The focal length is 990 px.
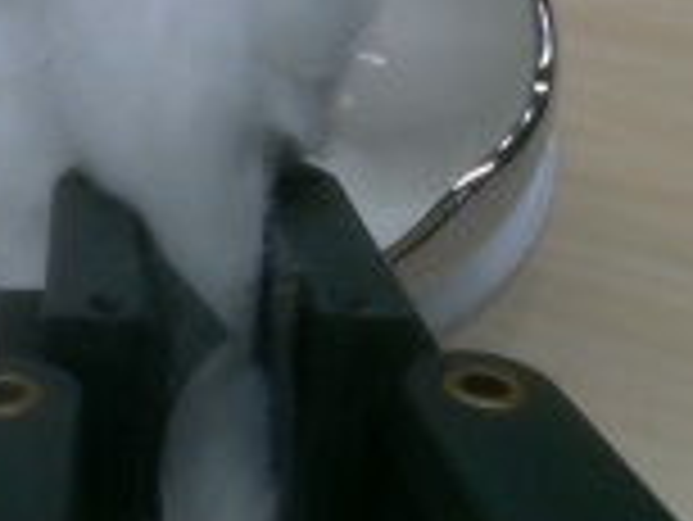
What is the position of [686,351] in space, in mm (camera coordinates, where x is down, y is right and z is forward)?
(25, 93, 318)

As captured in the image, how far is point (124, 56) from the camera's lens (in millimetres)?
90

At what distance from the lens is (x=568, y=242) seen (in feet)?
1.085

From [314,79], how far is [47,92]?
28 mm

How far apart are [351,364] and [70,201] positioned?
1.26 inches

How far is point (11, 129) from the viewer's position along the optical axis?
104 mm

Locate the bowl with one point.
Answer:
(473, 79)

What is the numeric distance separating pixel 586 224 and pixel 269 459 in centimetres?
25.5

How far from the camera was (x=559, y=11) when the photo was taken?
1.255 ft

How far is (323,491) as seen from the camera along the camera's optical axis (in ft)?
0.280

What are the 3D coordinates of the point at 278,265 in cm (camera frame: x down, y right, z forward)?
(0.0, -0.6, 9.2)

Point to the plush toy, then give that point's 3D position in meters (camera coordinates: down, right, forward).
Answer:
(2, 52), at (-0.022, -0.037, 0.101)

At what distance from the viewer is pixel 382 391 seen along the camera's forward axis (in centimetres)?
8.2

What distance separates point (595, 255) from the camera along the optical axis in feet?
1.081

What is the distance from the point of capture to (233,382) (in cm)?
9.5

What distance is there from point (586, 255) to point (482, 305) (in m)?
0.046
